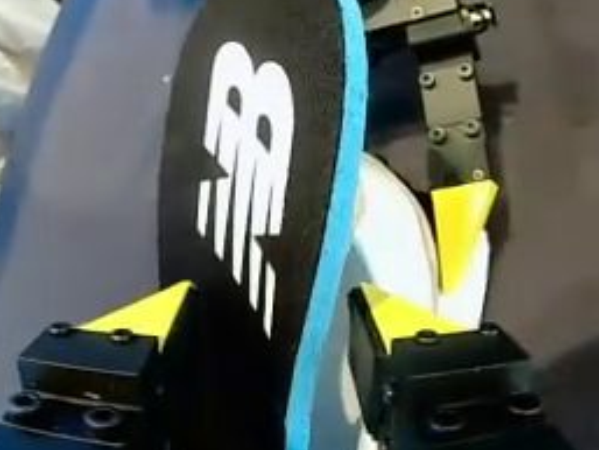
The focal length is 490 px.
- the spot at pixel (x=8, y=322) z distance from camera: 35.7 centimeters
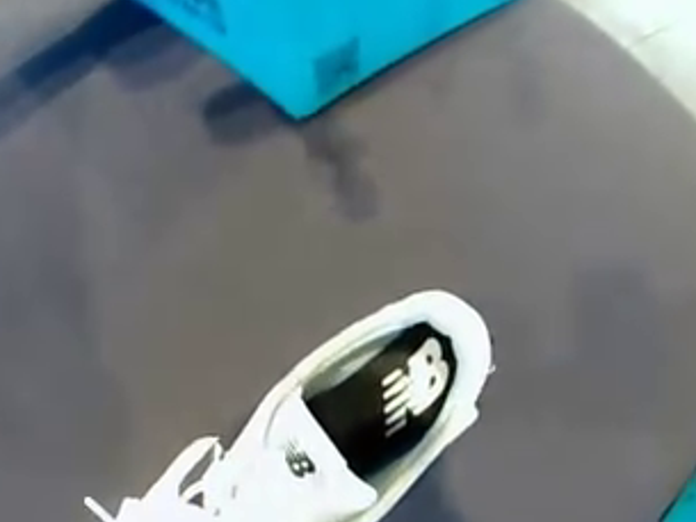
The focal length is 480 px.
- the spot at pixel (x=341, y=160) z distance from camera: 35.9 centimeters
